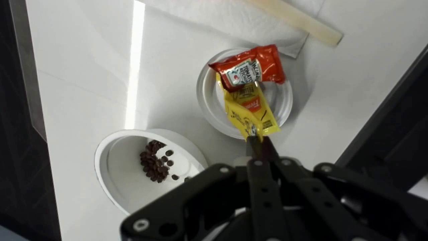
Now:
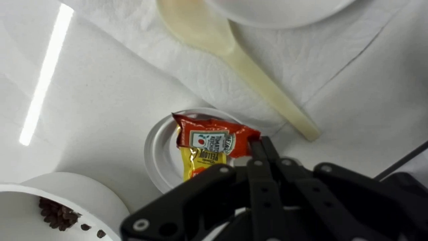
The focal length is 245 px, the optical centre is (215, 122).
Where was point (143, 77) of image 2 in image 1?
[187, 36]
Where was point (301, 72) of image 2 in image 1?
out of view
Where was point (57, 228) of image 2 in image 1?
[156, 181]
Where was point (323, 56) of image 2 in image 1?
out of view
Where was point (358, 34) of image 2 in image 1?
out of view
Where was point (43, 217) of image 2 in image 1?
[145, 172]
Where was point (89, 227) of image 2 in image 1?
[177, 177]
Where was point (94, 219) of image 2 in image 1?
[174, 146]
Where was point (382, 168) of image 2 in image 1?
[418, 52]
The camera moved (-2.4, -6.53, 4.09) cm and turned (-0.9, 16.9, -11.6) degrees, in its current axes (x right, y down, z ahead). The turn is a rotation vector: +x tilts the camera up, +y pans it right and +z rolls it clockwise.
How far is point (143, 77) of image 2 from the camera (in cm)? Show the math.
Same point in image 1: (187, 36)
Lens distortion: small
Corrected for the turn = (187, 36) rotated by (0.9, -16.9, 11.6) degrees = (130, 14)
Shift in y = 14 - 77 = -63 px
Pixels from centre = 14 - 122 = -108 px
Depth = (focal length * move down - pixels from centre * move ahead) / shift = (245 * (-6.53) - (-108) * 4.09) / (-63) = (-1599.85 - (-441.72)) / (-63) = -1158.13 / (-63) = 18.4 cm
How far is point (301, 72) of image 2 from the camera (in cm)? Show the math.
Same point in image 1: out of view, so can't triangulate
Depth by eye ≈ 16.2 cm
